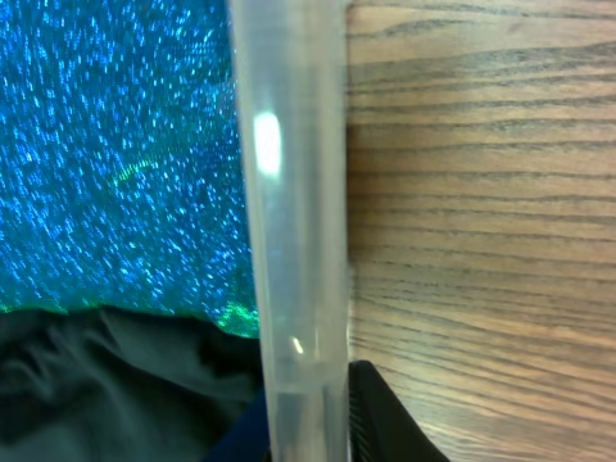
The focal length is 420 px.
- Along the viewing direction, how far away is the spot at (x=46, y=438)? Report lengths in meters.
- Estimated at 0.208 meters.
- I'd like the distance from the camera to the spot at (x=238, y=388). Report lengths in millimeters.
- The spot at (x=238, y=388) sits about 198 millimeters away.
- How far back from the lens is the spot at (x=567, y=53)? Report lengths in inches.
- Maybe 5.7 inches.
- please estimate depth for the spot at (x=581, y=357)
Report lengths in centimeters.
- Roughly 18.1 centimeters from the viewpoint.
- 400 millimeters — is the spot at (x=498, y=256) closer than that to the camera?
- yep
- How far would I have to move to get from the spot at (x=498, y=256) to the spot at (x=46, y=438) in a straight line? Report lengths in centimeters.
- Best guess: 23.1 centimeters.
